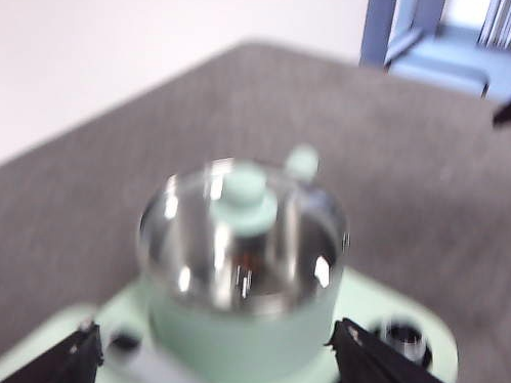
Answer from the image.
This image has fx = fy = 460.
Prompt: Tell me whether the lid @ (246,225) sits left of the fingers. True or false?
Response: false

Prompt: From where this photo was taken, how far away is the lid @ (246,225) in millimetres?
Response: Its depth is about 345 mm.

